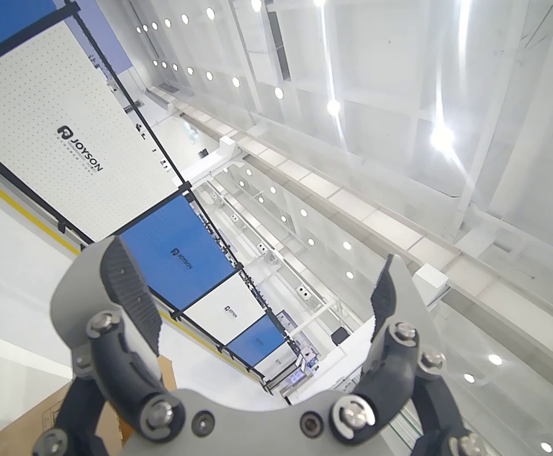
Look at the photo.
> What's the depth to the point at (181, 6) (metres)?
Roughly 12.31 m.
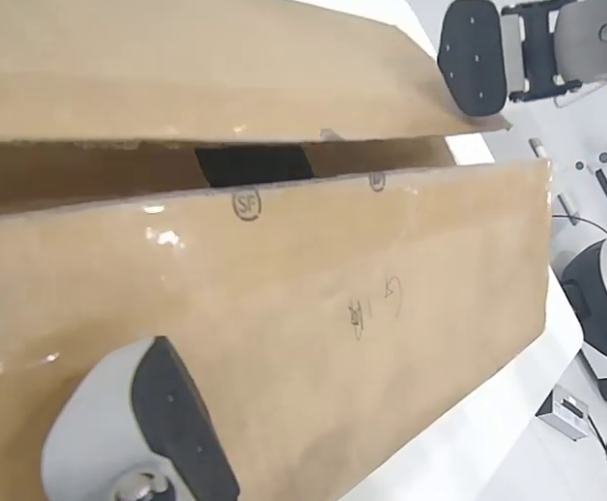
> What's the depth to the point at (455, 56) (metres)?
Roughly 0.26 m.
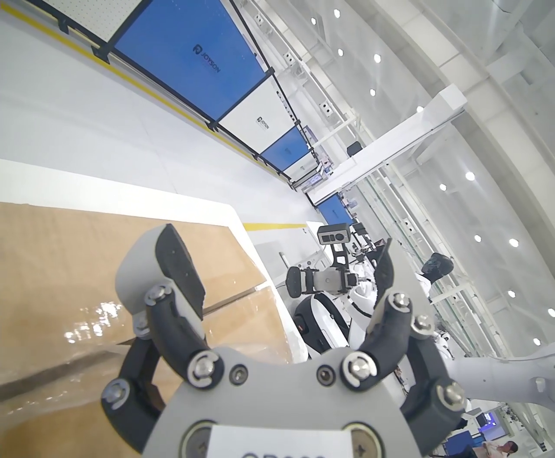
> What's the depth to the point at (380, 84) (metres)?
Roughly 7.23 m.
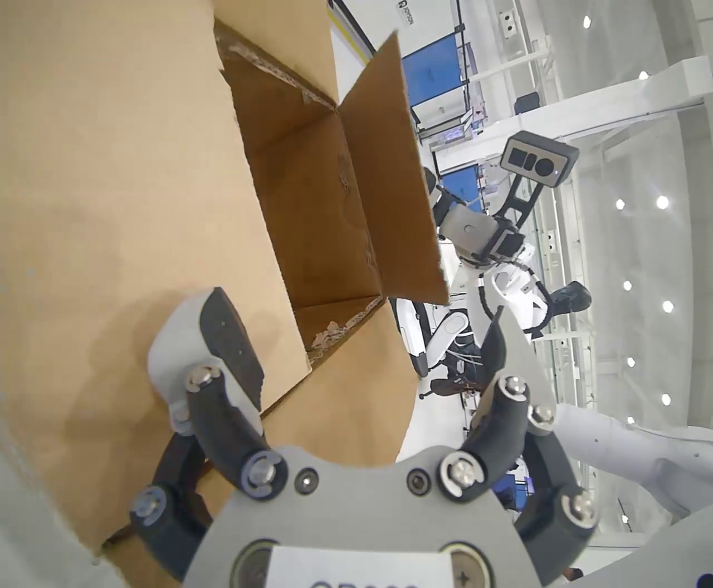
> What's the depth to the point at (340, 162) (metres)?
Roughly 0.32 m.
